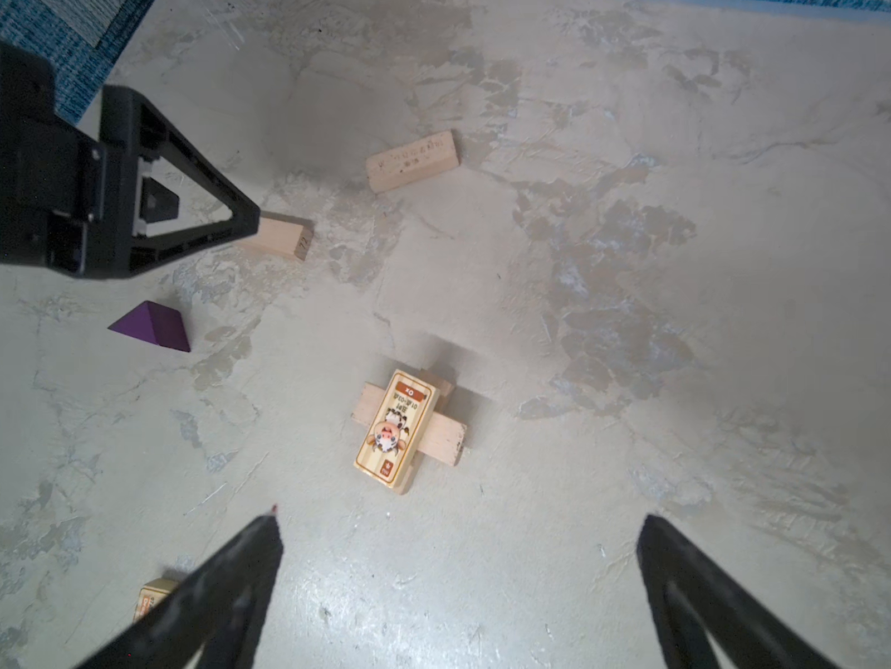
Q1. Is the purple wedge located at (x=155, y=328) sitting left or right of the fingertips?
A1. left

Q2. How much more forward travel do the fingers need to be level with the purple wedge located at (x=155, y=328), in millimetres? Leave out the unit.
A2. 207

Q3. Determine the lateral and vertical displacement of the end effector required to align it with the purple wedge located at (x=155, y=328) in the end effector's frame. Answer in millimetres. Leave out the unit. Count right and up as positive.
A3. -238, -46

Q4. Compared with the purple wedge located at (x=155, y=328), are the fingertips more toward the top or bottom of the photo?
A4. bottom

